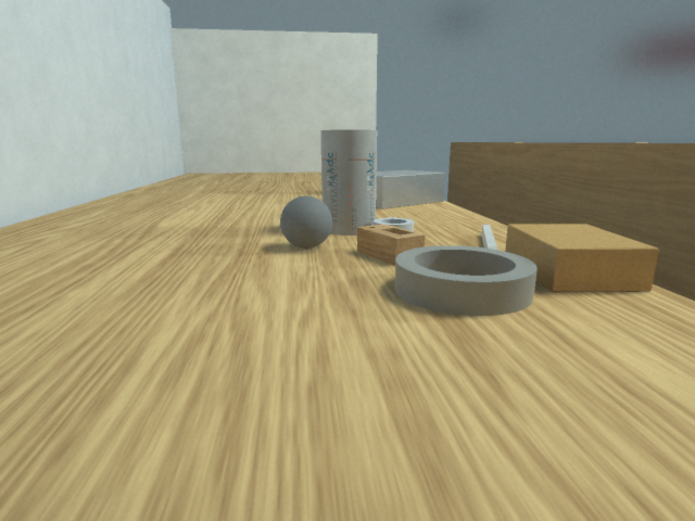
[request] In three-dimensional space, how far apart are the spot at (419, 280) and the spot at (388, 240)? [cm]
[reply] 11.5 cm
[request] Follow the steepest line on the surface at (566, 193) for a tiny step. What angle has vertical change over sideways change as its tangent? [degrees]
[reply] 90°
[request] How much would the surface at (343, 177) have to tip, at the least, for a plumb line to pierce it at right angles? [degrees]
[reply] 90°
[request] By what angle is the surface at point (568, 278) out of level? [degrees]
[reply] 90°
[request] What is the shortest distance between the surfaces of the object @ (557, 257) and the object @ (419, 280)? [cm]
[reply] 1.7 cm
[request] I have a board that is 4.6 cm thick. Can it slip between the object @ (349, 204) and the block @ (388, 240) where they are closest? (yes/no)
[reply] Yes
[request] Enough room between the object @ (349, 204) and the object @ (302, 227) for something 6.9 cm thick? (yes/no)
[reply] No
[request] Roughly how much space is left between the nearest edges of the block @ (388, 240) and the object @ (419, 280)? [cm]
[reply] 3.0 cm
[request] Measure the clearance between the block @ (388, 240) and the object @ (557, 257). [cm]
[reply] 8.2 cm
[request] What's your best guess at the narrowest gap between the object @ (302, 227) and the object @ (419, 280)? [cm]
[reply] 11.7 cm
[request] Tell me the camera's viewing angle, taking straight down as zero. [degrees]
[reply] 75°
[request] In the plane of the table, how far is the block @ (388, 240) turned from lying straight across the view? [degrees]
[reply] 58°
